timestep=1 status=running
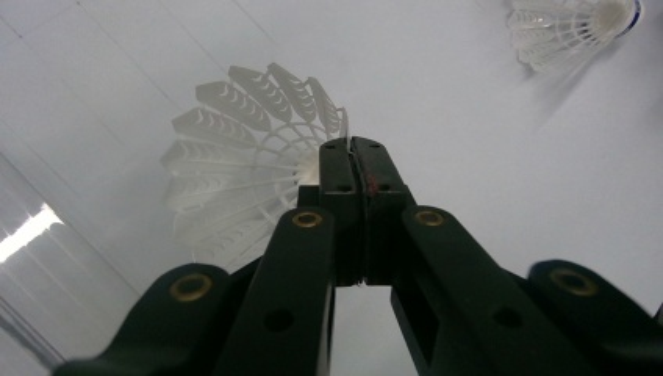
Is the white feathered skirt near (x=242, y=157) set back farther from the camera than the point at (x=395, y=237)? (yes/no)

yes

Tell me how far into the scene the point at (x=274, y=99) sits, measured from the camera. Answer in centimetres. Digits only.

17.5

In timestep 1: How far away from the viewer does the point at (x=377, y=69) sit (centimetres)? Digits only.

19.2

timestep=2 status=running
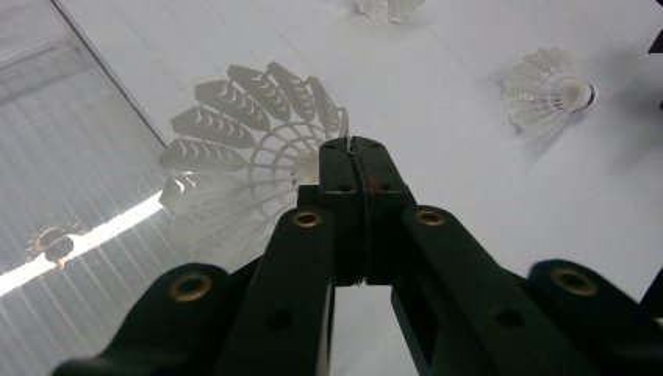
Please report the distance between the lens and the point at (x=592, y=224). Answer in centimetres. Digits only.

27.8

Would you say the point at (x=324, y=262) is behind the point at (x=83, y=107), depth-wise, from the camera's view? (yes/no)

no

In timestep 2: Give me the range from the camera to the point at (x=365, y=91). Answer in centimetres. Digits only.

27.2

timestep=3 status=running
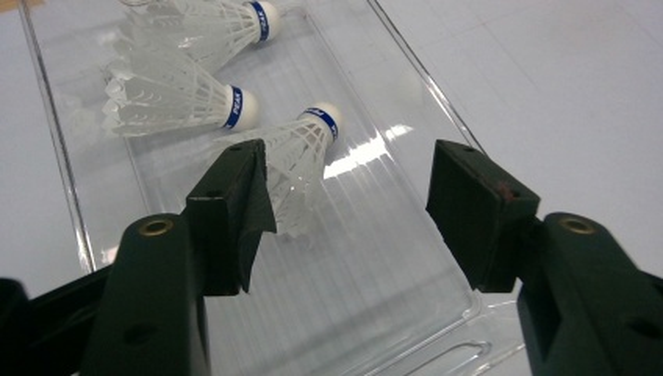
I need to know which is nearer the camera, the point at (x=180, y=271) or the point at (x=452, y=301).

point at (x=180, y=271)

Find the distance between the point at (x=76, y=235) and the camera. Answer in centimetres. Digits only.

19.3

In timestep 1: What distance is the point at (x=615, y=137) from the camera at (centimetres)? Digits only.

22.1

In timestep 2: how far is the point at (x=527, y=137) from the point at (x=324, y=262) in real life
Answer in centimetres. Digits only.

29.0

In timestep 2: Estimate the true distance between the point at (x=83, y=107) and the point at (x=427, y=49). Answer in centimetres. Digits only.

27.0

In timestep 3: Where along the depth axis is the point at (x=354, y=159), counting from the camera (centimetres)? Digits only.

22.0

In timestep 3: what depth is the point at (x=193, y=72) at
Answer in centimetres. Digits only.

17.2

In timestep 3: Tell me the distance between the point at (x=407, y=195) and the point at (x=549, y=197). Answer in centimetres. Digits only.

9.4

